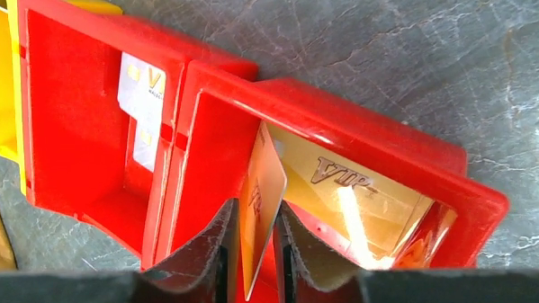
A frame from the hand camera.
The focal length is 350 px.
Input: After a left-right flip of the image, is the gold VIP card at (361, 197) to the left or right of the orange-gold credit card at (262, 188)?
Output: Left.
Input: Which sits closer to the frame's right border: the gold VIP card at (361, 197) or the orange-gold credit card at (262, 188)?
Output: The gold VIP card.
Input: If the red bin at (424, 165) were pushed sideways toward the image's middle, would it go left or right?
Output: Left.
